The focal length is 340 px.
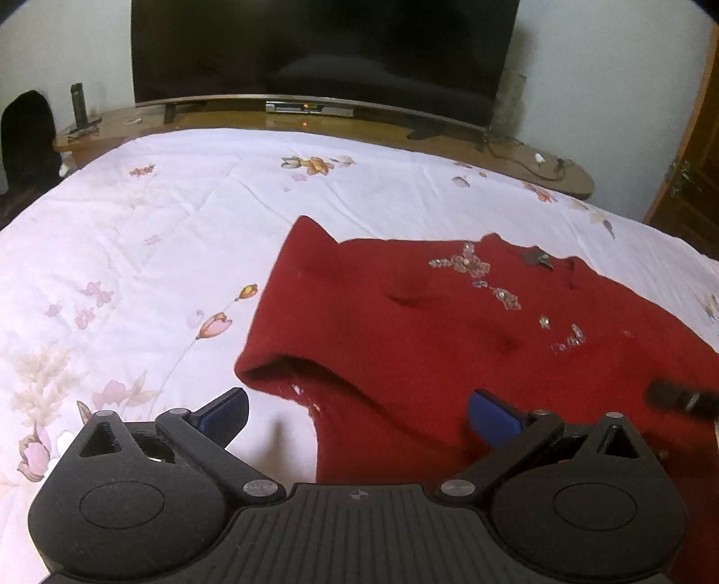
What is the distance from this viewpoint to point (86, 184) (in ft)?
1.13

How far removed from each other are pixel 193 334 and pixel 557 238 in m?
0.46

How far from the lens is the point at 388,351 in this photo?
21.7 centimetres

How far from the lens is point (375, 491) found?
6.1 centimetres

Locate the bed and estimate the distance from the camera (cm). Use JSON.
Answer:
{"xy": [148, 251], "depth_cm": 27.0}

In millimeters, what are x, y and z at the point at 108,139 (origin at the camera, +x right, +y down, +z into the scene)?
(-817, -552, 751)

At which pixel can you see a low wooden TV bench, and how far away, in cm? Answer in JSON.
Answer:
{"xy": [449, 139], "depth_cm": 88.6}

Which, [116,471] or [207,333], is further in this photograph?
[207,333]

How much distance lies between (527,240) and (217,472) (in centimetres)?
42.8

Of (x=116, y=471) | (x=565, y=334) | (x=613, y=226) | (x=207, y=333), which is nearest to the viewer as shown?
(x=116, y=471)

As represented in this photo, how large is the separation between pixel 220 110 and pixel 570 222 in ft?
3.48

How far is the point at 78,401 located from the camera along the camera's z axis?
16.1cm

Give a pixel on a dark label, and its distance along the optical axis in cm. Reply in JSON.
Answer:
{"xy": [537, 259], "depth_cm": 34.4}

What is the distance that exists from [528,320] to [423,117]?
84.4 cm

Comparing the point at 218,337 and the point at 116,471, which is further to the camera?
the point at 218,337

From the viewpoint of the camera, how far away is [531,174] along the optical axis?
82.1 cm

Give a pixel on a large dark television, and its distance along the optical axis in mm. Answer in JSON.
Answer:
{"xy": [323, 49], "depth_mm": 726}

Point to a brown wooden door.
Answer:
(692, 170)

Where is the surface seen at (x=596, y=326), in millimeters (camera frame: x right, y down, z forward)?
(235, 16, 276)

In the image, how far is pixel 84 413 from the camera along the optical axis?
0.16 m

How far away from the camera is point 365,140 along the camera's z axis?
2.614 feet

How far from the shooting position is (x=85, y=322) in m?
0.20
